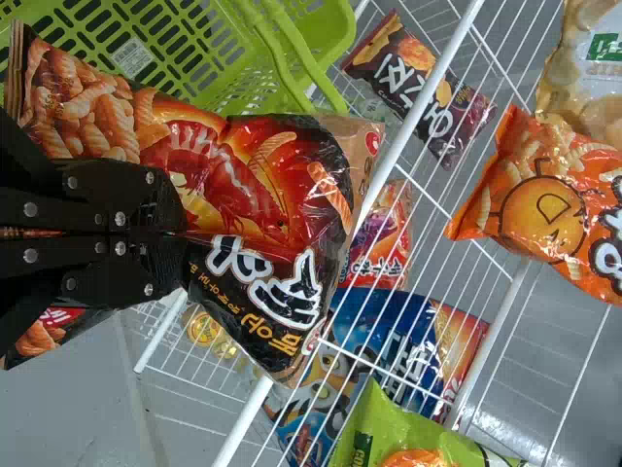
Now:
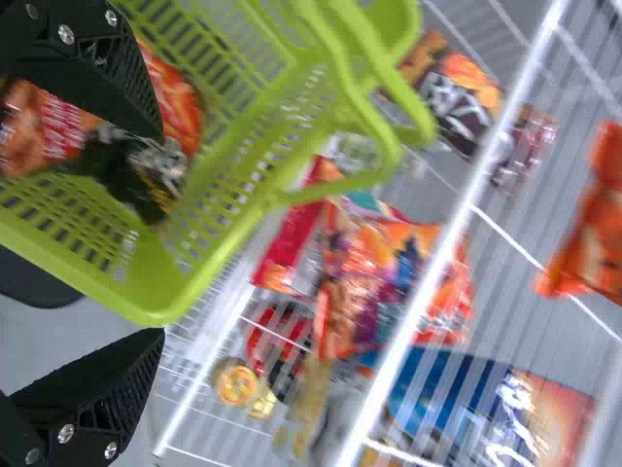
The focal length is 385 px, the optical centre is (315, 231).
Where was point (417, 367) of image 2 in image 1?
[361, 305]
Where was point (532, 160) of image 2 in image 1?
[470, 137]
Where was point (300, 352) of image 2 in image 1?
hidden
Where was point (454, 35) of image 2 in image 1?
[412, 19]
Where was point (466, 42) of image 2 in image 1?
[420, 26]
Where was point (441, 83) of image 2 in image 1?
[397, 63]
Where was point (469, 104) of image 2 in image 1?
[420, 84]
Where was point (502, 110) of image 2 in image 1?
[423, 91]
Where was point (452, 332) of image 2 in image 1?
[391, 278]
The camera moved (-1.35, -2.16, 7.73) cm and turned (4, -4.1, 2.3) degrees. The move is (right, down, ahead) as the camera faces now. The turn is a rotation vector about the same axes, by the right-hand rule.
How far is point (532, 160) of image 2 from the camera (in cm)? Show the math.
In image 1: (470, 137)
Lens distortion: small
Without the rotation = (470, 137) rotated by (-4, 4.1, -2.3) degrees = (497, 156)
Shift in x = 497 - 532 = -35 px
Pixels from centre = 497 - 315 = 182 px
Depth = (focal length * move right - pixels from centre * move ahead) / shift = (385 * (-1.35) - 182 * 7.73) / (-35) = (-519.75 - 1406.86) / (-35) = -1926.61 / (-35) = 55.0 cm
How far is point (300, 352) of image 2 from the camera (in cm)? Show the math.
In image 1: hidden, so can't triangulate
Depth ~ 53.8 cm
